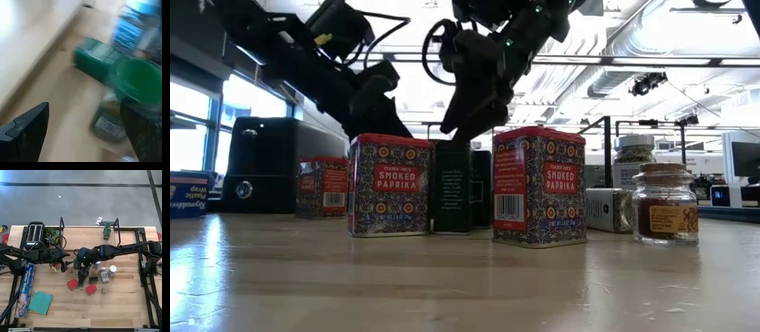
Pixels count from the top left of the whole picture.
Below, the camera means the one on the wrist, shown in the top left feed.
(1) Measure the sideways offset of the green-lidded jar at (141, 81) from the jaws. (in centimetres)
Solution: Maybe 4.6 cm right.
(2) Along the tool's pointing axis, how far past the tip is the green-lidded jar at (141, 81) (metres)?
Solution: Looks like 0.012 m.
